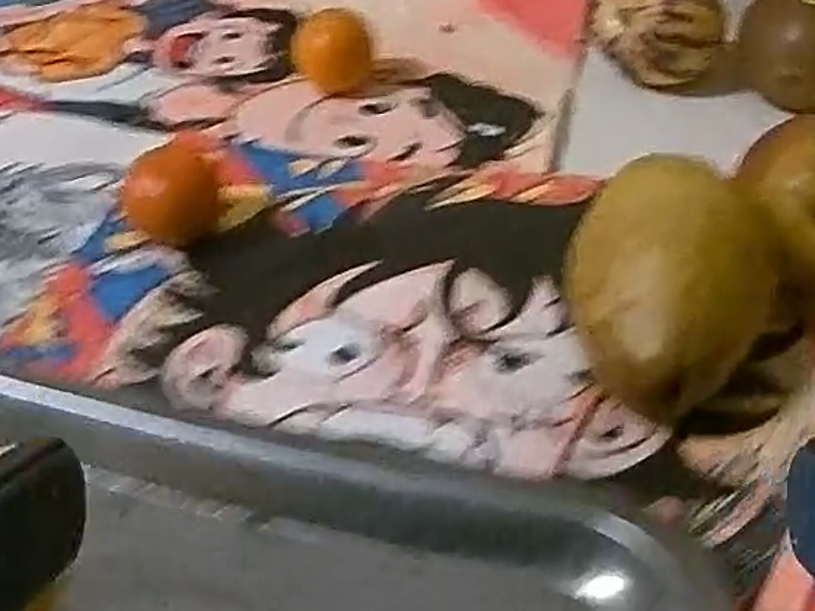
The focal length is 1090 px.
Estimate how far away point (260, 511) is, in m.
0.24
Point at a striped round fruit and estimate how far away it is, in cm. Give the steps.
Location: (661, 25)
Edge pixels: (595, 5), (720, 47)
Size in pixels = sqrt((720 - 595)^2 + (47 - 5)^2) = 132 px
Real size: about 5.3 cm
Depth = focal length * real size / size in pixels = 1090 * 5.3 / 132 = 43.8 cm
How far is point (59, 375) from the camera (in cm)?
28.5
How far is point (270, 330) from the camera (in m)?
0.30
